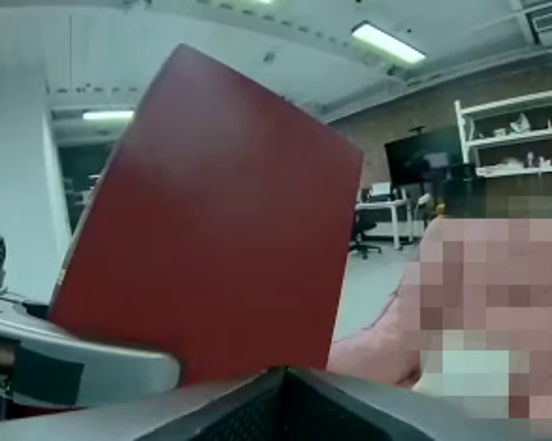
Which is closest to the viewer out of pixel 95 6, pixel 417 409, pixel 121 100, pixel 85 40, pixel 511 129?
pixel 417 409

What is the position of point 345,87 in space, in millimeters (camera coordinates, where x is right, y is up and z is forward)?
(1105, 2154, 4317)

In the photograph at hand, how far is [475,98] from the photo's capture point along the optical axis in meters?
3.11

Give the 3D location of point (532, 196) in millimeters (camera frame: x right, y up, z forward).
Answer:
(2817, 293, 2487)

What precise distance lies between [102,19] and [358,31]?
2.27 m

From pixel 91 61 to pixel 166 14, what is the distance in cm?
126.2

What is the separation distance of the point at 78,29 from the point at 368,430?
3225 mm

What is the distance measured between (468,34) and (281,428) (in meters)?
4.12

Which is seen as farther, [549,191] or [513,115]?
[513,115]

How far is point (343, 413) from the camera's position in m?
0.07

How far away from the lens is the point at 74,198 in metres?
4.27

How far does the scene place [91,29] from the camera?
6.893ft

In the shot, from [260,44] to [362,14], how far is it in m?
1.15

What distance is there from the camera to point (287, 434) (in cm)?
9.5

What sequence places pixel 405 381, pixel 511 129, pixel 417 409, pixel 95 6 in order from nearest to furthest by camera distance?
pixel 417 409
pixel 405 381
pixel 95 6
pixel 511 129

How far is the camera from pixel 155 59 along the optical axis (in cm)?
291.6

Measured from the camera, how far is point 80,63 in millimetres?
2573

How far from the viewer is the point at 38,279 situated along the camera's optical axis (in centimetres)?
244.0

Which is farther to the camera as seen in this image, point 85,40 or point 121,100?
point 121,100

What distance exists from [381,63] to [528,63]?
1893 mm

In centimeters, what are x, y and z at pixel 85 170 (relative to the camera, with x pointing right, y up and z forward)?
(-322.3, 86.7, 436.3)

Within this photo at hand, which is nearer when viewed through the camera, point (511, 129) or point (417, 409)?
point (417, 409)

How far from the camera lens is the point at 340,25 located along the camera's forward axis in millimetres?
2677
